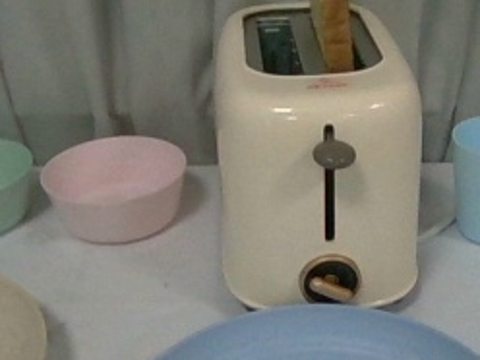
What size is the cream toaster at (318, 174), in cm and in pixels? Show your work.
Physical size: about 18.0 cm
Edges: (318, 43), (318, 300)
Apparent size = 300 - 43 = 257 px
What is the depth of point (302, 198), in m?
0.472
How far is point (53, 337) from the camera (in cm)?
52.5
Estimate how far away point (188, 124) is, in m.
0.697
